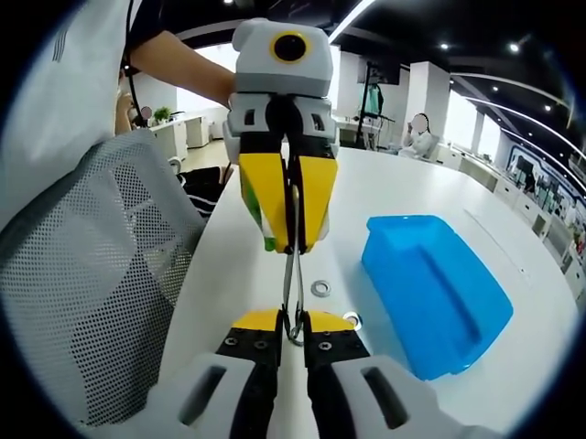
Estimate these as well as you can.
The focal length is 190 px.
Between point (145, 134) and point (324, 132), the nearer to the camera turns out to be point (324, 132).
Point (267, 214) has a depth from the camera of 0.082 meters.
Depth comparison of point (301, 191) and point (421, 222): the farther is point (421, 222).
In this image, the depth of point (403, 255) is roughly 0.214 meters.
The camera is separated from point (435, 282) by 0.178 meters.
